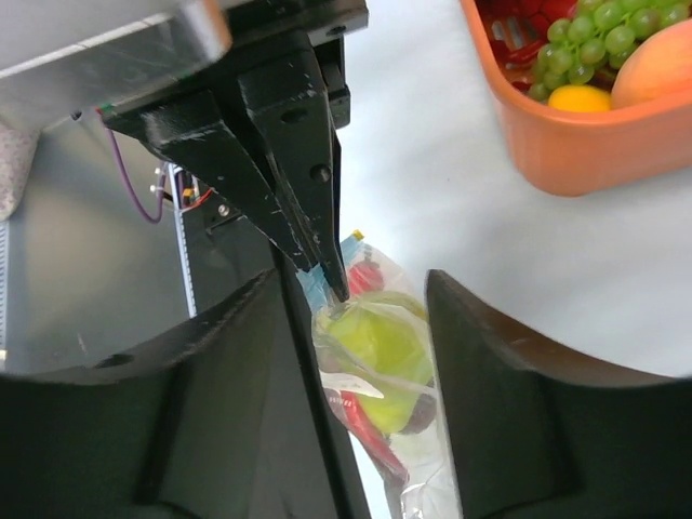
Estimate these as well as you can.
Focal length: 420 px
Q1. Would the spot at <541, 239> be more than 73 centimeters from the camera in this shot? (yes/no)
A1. No.

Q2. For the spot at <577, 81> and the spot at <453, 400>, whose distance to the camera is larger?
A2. The spot at <577, 81>.

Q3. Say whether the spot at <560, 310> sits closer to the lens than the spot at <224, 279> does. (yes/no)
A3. Yes.

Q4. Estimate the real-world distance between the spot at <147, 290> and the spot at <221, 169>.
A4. 56.7 centimeters.

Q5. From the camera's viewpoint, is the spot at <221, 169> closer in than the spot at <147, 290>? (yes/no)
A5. Yes.

